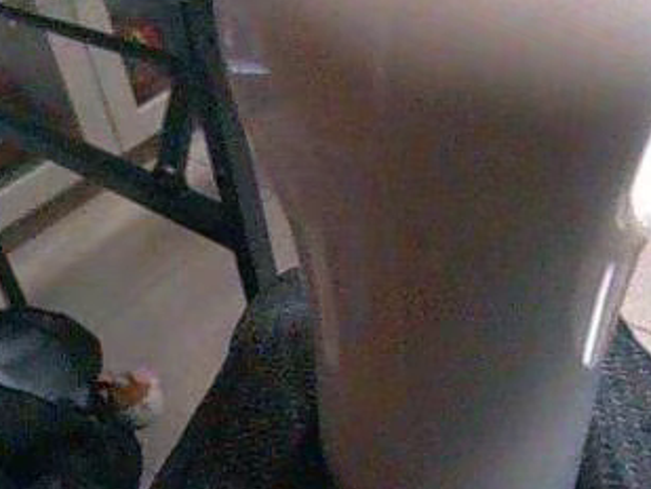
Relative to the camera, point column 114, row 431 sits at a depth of 98.4 cm.
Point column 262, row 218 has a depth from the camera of 63.7 cm.
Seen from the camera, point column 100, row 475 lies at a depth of 91.3 cm.
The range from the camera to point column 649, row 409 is 6.8 cm.
